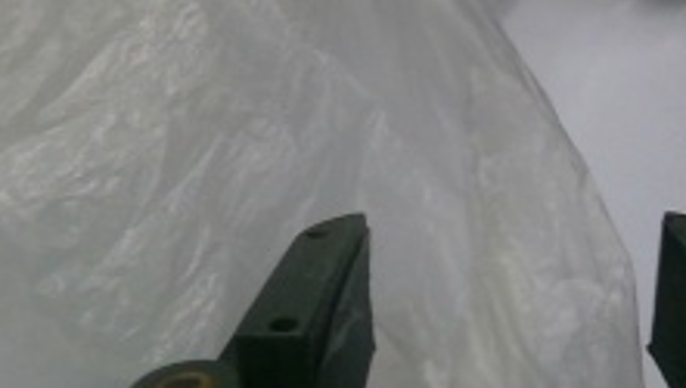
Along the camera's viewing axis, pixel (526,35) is 25.6 cm out.
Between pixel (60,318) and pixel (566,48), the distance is 19.2 cm.
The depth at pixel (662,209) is 19.5 cm.
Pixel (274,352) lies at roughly 7.2 cm from the camera.
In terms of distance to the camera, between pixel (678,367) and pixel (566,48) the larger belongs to pixel (566,48).
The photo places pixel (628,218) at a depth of 19.3 cm.
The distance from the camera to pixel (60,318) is 17.5 cm.
